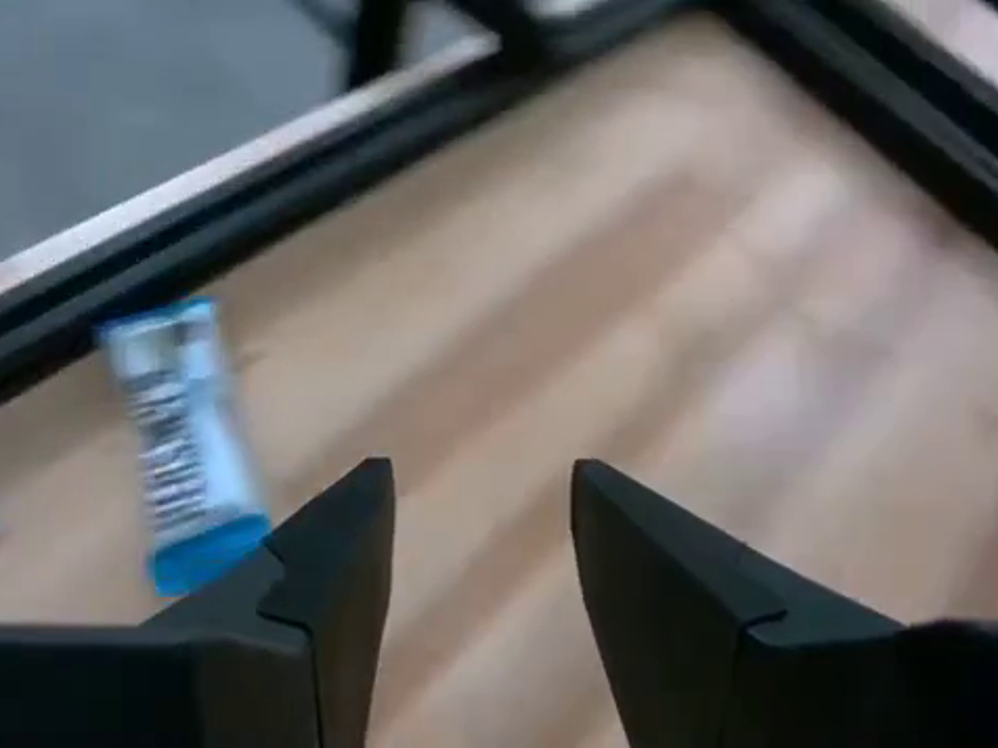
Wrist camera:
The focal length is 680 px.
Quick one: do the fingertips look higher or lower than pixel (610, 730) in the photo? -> Higher
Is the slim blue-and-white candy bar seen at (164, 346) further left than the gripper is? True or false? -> True
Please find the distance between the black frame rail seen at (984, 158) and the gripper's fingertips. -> 14.3 inches
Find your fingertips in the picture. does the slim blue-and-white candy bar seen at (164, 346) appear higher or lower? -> Higher
